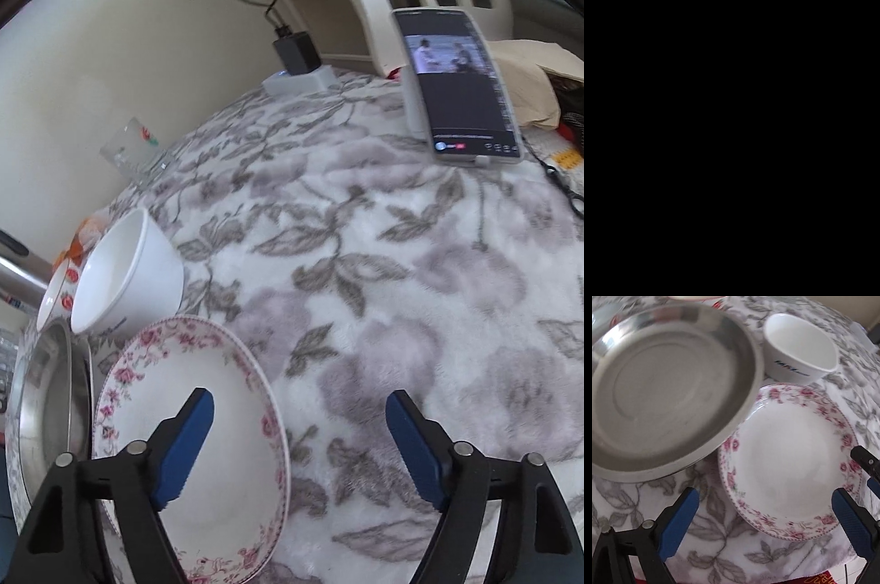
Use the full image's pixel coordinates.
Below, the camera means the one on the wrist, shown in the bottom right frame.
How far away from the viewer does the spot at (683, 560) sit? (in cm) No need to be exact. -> 13 cm
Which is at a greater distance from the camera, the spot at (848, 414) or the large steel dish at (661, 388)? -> the spot at (848, 414)
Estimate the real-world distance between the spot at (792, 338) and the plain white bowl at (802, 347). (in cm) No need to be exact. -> 2 cm
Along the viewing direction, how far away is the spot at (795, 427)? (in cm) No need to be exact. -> 20 cm
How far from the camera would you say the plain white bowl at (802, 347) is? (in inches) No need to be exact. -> 9 in
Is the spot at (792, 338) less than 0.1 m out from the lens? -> nope
